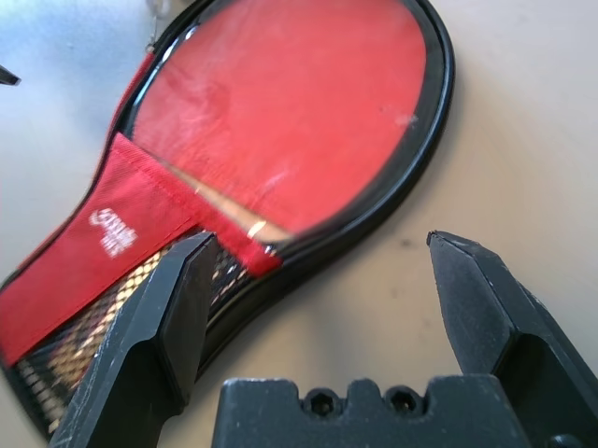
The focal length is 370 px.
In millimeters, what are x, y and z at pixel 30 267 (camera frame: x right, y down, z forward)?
(-153, 26, 212)

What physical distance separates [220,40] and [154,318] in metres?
0.21

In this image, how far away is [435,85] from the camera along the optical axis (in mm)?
187

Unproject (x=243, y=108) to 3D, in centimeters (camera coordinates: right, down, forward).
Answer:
(-2.9, -6.6, 21.2)

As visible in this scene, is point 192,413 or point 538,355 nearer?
point 538,355

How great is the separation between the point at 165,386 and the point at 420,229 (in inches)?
5.31

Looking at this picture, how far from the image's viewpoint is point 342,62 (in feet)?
0.67

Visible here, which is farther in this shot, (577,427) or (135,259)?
(135,259)

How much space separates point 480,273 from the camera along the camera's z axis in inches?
3.62

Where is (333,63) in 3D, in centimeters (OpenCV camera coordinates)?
(2.2, -9.1, 20.7)

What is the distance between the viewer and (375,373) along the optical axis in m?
0.16

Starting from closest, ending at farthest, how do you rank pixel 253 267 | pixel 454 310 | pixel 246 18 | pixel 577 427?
pixel 577 427, pixel 454 310, pixel 253 267, pixel 246 18

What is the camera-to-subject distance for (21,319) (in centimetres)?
19.8

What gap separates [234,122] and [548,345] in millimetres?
182

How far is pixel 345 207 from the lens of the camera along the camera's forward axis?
174 mm

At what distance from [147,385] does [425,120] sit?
0.544 feet

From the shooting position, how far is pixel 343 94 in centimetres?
19.8

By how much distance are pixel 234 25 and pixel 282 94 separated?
7.1 cm

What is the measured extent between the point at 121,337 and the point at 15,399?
17.6cm

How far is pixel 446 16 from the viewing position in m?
0.21

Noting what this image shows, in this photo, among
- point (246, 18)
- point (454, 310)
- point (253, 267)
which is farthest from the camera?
point (246, 18)

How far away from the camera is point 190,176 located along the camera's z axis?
20.3cm
